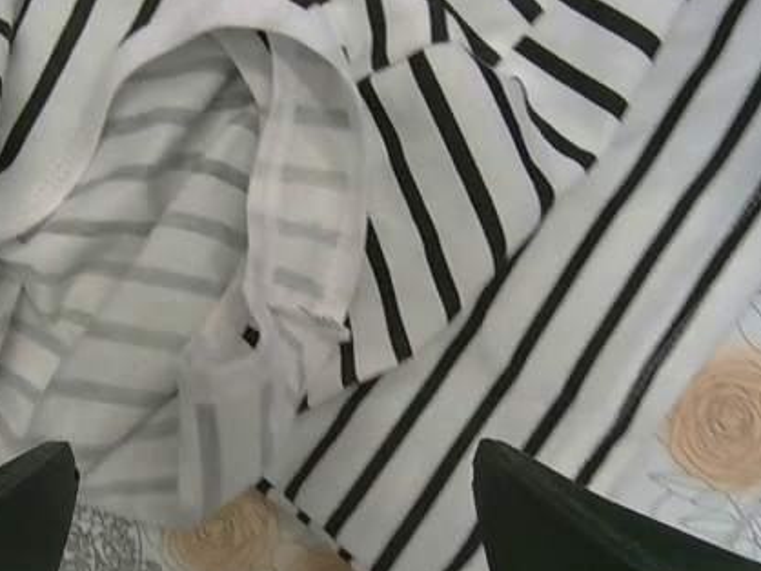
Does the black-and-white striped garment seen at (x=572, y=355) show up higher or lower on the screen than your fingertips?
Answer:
Higher.
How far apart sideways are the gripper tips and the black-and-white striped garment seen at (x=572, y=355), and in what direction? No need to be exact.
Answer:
Right by 10 centimeters.
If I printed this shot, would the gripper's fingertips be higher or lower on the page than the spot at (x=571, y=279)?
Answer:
Lower.
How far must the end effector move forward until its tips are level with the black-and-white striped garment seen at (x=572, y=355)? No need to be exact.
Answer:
7 centimeters.
